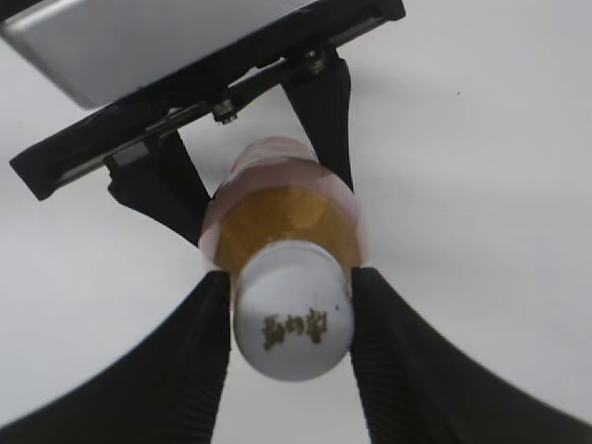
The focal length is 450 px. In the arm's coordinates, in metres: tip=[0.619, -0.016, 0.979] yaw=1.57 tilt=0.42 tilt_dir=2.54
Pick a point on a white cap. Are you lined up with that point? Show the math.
White cap: at (293, 320)
Where the gripper would land: (293, 300)
Error right in the picture ≈ -0.005 m
Error up in the picture ≈ 0.000 m
Picture right, in the arm's axes = (cos(yaw), sin(yaw)) = (cos(1.57), sin(1.57)) = (0.001, 1.000)
Picture up, in the arm's axes = (-sin(yaw), cos(yaw)) = (-1.000, 0.001)
Move = error right * picture right + error up * picture up = -0.005 * (0.001, 1.000) + 0.000 * (-1.000, 0.001) = (0.000, -0.005) m
New position = tip + move = (0.619, -0.016) + (0.000, -0.005) = (0.619, -0.021) m
Distance to move = sqrt(0.000^2 + (-0.005)^2) = 0.005 m
Lined up (within 0.02 m)? 0.005 < 0.02, so yes
